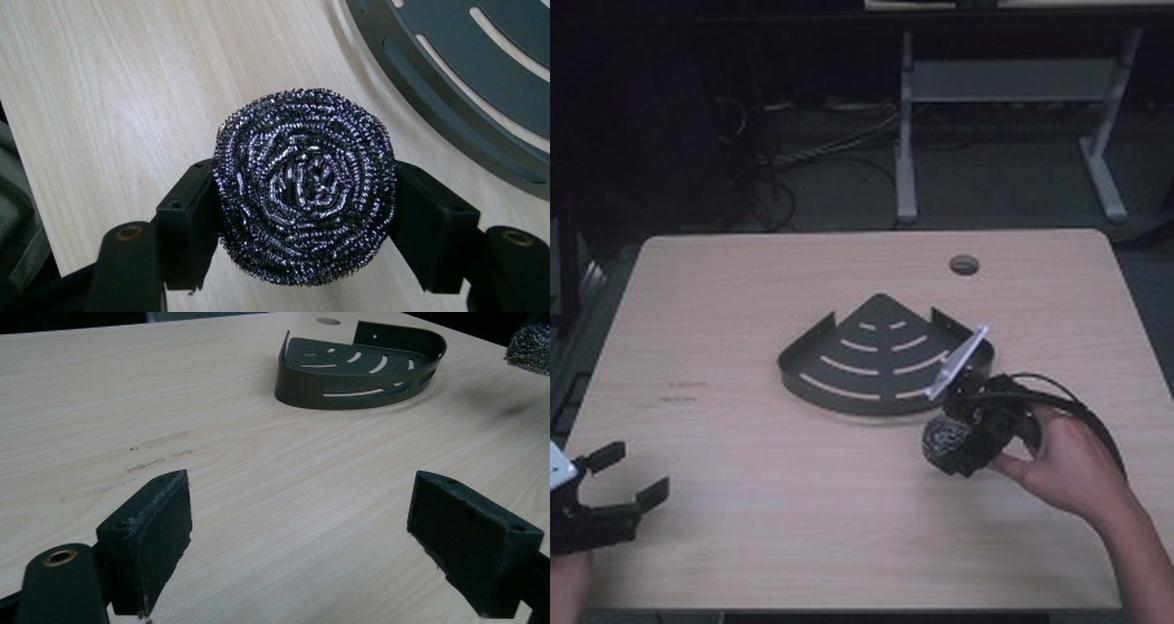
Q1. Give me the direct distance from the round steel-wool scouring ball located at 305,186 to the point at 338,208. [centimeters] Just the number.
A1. 1

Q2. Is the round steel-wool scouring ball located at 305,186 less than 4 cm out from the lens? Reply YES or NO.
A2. NO

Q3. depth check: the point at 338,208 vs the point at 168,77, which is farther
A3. point at 168,77

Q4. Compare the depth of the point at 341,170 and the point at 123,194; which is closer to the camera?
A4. point at 341,170

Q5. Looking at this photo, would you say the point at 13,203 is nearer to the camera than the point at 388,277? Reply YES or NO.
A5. NO

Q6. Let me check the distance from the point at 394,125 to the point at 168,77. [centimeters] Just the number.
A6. 15

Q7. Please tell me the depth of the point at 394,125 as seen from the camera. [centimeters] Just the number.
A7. 18

